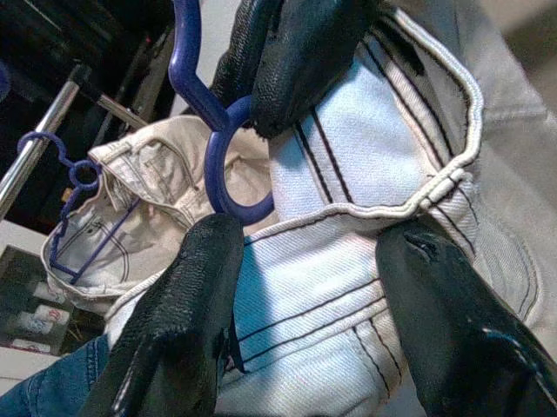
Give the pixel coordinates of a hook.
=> (x=218, y=166)
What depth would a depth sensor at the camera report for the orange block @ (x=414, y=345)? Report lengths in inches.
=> not in view
